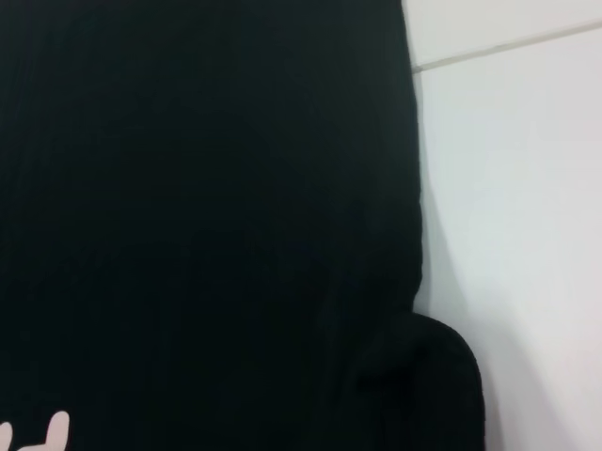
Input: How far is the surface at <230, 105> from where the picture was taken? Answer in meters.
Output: 0.336 m, roughly.
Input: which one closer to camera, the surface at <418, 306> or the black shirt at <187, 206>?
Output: The surface at <418, 306>.
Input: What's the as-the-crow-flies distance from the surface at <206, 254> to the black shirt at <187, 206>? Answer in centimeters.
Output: That's roughly 3.6 cm.
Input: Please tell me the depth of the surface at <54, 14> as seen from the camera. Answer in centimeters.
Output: 47.7 cm or so.
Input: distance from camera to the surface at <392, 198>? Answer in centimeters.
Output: Estimated at 26.1 cm.
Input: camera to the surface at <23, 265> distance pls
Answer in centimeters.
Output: That's 34.5 cm.
